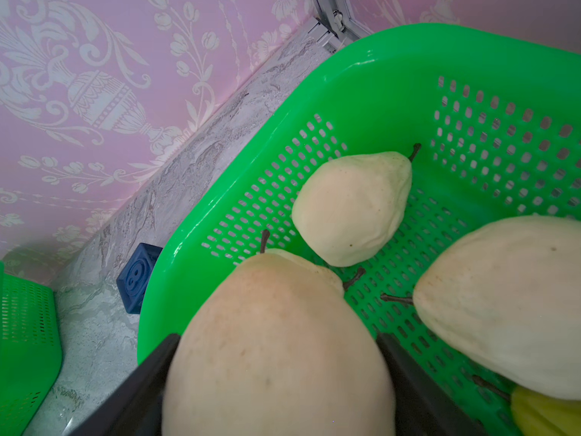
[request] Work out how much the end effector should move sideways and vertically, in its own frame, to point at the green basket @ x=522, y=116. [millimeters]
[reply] It's 113 mm to the right and 69 mm up.
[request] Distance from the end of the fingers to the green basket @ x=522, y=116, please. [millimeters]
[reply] Around 145 mm to the green basket @ x=522, y=116.
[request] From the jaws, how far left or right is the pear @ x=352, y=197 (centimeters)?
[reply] Probably 4.5 cm to the right.
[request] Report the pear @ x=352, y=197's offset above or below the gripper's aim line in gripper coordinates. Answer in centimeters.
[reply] The up/down offset of the pear @ x=352, y=197 from the tool axis, in the gripper frame, is 2.2 cm up.
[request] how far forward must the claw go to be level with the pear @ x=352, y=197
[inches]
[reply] Estimated 3.1 in.
